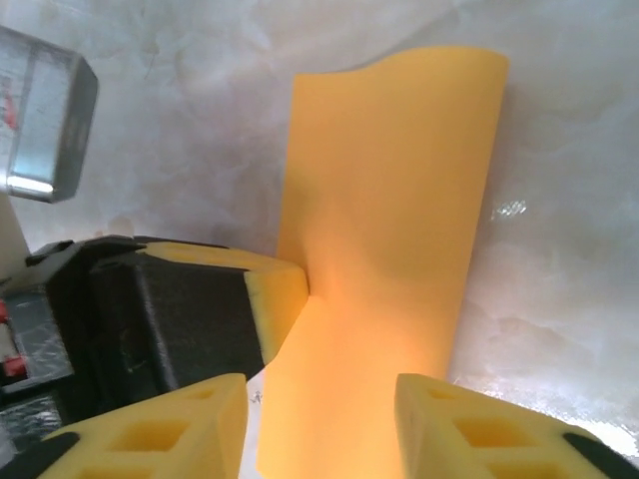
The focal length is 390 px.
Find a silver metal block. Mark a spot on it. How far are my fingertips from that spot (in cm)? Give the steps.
Where the fingertips would meet: at (322, 392), depth ≈ 9.3 cm
Silver metal block: at (45, 111), depth ≈ 9.1 cm
Ahead = object depth - fingertip depth = 9.1 - 9.3 = -0.2 cm
Right of the fingertips ≈ -6.5 cm
Down from the fingertips ≈ -6.6 cm
Distance = √(ahead² + right² + down²) = √((-0.2)² + (-6.5)² + (-6.6)²) = 9.3 cm
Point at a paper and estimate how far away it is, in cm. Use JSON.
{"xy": [399, 180], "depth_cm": 13.7}
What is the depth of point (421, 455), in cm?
7.1
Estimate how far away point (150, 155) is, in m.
0.200
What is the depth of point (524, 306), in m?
0.124
